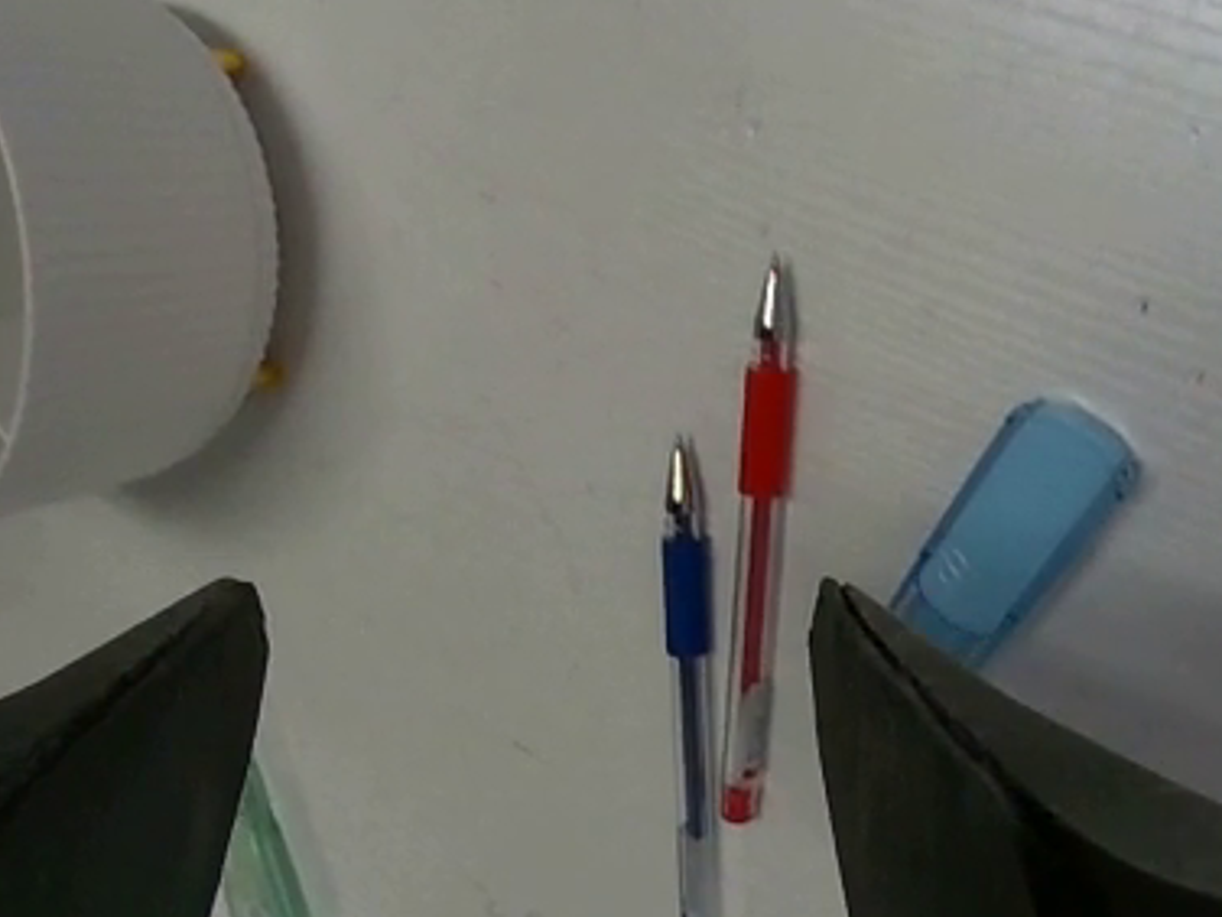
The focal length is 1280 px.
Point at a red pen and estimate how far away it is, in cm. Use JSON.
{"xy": [771, 378], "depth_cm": 28.5}
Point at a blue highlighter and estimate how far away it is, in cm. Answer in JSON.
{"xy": [1054, 476], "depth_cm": 25.0}
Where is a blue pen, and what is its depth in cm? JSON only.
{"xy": [687, 551], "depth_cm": 30.7}
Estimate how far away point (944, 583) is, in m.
0.266
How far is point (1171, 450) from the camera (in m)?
0.248
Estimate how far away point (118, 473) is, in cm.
34.3
